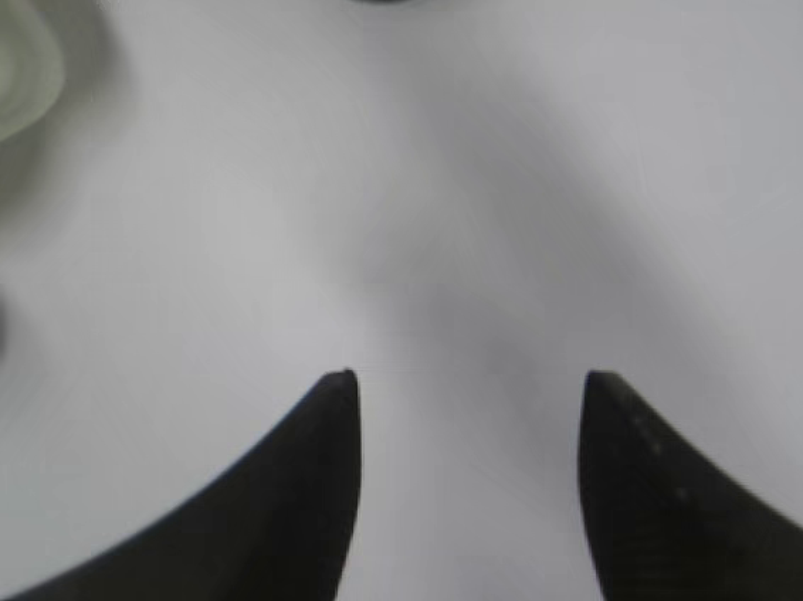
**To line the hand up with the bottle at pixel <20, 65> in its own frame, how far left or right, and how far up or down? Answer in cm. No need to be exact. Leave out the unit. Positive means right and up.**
(-16, 4)

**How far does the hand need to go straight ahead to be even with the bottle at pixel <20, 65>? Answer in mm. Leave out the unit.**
155

